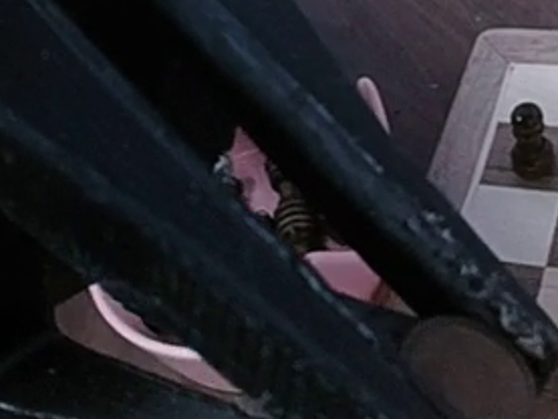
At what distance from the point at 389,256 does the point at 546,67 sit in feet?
0.690

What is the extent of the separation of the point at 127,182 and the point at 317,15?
1.101ft

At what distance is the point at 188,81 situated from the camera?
9.4 centimetres

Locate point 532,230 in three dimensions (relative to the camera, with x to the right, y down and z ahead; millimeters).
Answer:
(83, 8, 214)

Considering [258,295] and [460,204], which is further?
[460,204]

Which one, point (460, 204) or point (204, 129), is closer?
point (204, 129)

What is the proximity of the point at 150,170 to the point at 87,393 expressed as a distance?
35 millimetres

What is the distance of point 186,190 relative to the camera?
5.9 centimetres

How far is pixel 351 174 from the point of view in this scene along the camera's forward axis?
0.076 m

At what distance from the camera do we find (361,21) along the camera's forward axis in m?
0.356

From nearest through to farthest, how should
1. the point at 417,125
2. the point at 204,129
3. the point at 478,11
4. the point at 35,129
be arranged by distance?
1. the point at 35,129
2. the point at 204,129
3. the point at 417,125
4. the point at 478,11

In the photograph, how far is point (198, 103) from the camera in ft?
0.318

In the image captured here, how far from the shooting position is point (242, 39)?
3.17 inches

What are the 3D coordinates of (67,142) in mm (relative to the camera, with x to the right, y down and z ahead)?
(-18, -5, 56)

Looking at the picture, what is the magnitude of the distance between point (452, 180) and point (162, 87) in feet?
0.543

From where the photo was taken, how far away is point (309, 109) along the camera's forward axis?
78mm

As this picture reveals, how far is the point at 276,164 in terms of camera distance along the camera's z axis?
84 millimetres

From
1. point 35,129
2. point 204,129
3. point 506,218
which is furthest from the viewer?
point 506,218

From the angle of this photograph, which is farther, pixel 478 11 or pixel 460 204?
pixel 478 11

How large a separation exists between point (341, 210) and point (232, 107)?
0.020 metres

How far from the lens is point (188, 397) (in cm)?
7.6

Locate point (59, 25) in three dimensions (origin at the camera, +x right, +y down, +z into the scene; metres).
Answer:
(-0.022, -0.018, 0.064)
